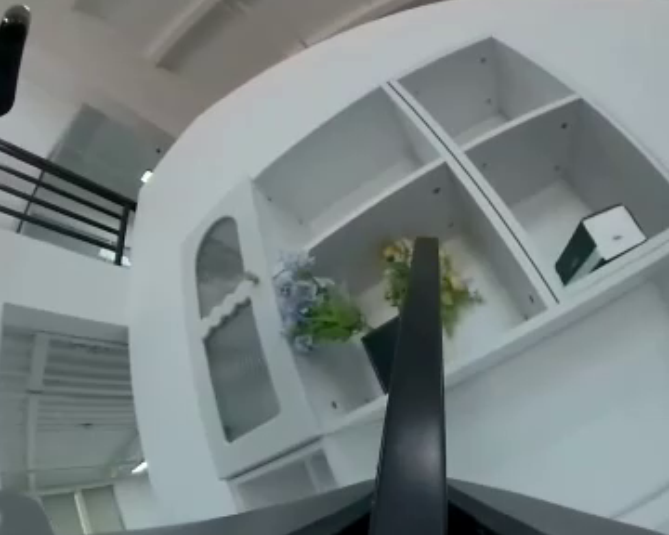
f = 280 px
Query: How much distance lies between the surface at [575, 483] and the surface at [506, 465], point to point? I need it in centimetres. Tell me briefly.
Result: approx 15.5 cm
Query: I'd like the distance from the camera to the surface at [506, 465]. I need it in centimetres. Tell me briefly.
Result: It's about 40.0 cm away.
Query: Which one is closer to the lens, the surface at [248, 106] or the surface at [220, 426], in this image? Tell me briefly.
Result: The surface at [220, 426] is closest.
Query: How far is the surface at [357, 469] from me, looking through this camera? I need it in centimetres. Tell me briefly.
Result: Its depth is about 40.6 cm.
Query: How far does the camera sit from the surface at [287, 422]? I need it in centimetres. Tell me briefly.
Result: Roughly 44.5 cm from the viewpoint.
Query: Compute the depth of the surface at [439, 110] in camera coordinates. I need it in centimetres. Tell me briefly.
Result: I'd estimate 70.8 cm.
Query: Give the depth of the surface at [575, 483] relative to the camera. I need it in centimetres. Tell me briefly.
Result: The surface at [575, 483] sits about 30.2 cm away.
Query: Say how far the surface at [357, 469] is from the surface at [439, 110]. I need it in centimetres. Tell me briefly.
Result: Around 86.5 cm, point to point.
